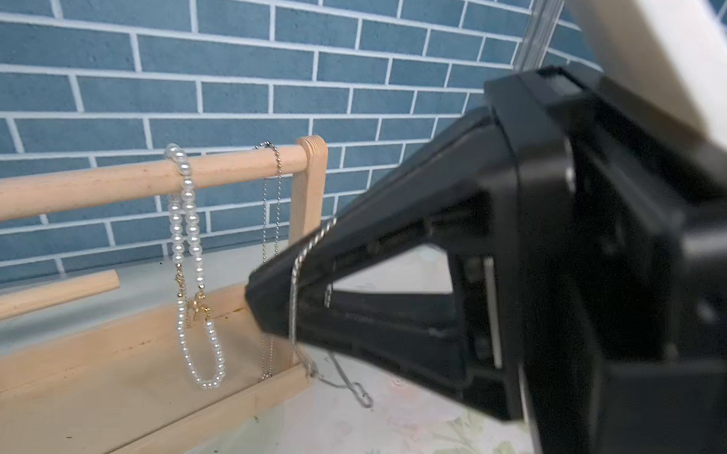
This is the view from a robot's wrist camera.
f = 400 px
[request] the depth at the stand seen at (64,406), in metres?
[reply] Around 0.362 metres.
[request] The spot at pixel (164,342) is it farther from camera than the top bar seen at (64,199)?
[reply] Yes.
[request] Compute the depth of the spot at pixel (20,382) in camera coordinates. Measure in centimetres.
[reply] Looks like 37.0 centimetres.
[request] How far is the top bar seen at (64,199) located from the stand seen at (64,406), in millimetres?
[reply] Around 273 millimetres, point to point.
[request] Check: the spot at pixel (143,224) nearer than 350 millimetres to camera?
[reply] No.
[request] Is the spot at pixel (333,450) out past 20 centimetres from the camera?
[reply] Yes.
